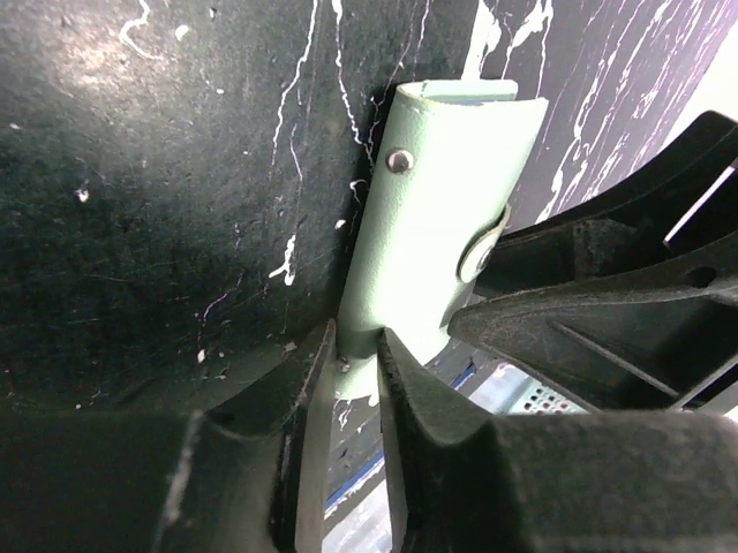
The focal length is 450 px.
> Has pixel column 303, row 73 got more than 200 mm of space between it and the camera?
No.
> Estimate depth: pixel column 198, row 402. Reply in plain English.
Pixel column 198, row 402 sits about 120 mm away.
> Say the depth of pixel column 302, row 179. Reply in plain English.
105 mm.
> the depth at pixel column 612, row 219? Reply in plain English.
Looks like 178 mm.
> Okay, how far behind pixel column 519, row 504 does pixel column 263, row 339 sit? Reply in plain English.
I'd say 97 mm.
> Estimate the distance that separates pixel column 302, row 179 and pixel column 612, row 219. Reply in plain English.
Looks like 135 mm.
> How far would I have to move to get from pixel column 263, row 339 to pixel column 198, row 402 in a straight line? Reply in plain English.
About 24 mm, straight-line.
